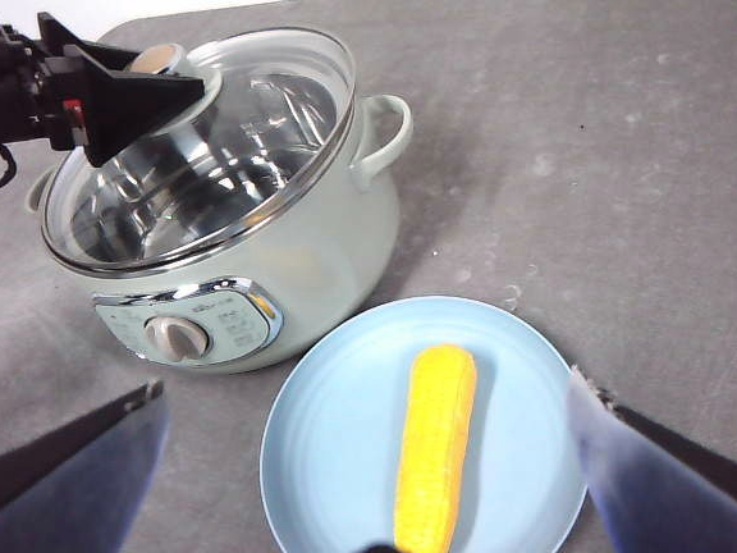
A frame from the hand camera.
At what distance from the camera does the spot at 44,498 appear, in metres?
Estimated at 0.086 metres.
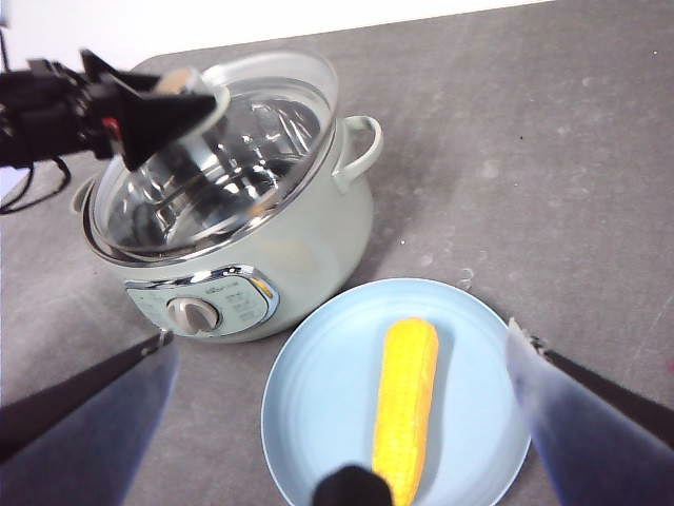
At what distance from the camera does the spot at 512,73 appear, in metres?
Estimated at 0.581 metres.
